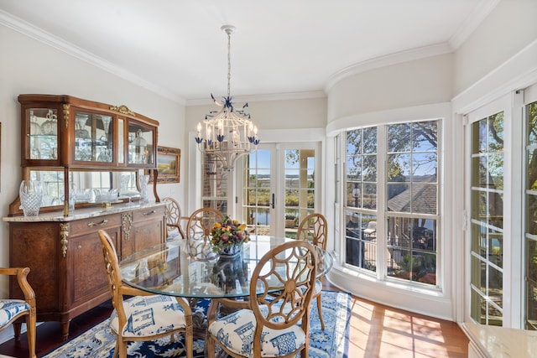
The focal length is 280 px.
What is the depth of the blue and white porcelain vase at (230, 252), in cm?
225.0
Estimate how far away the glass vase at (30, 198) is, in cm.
235.5
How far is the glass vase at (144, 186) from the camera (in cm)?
361.5
